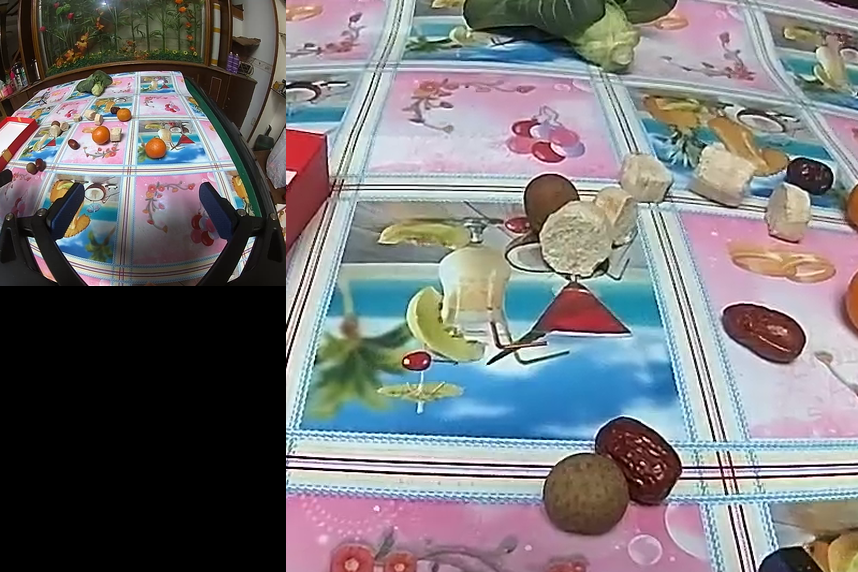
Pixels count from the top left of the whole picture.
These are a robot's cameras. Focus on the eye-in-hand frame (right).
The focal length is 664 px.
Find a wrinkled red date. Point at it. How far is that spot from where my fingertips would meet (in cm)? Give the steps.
Where the fingertips would meet: at (478, 532), depth ≈ 13.1 cm
Wrinkled red date: at (640, 457), depth ≈ 17.5 cm
Ahead = object depth − fingertip depth = 17.5 − 13.1 = 4.4 cm
Right of the fingertips ≈ 4.4 cm
Down from the fingertips ≈ -0.8 cm
Straight-line distance = √(ahead² + right² + down²) = √(4.4² + 4.4² + (-0.8)²) = 6.3 cm
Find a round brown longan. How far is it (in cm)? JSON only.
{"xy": [584, 493], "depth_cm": 16.6}
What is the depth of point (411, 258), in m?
0.252
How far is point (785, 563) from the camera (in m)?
0.096
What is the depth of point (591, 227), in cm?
23.4
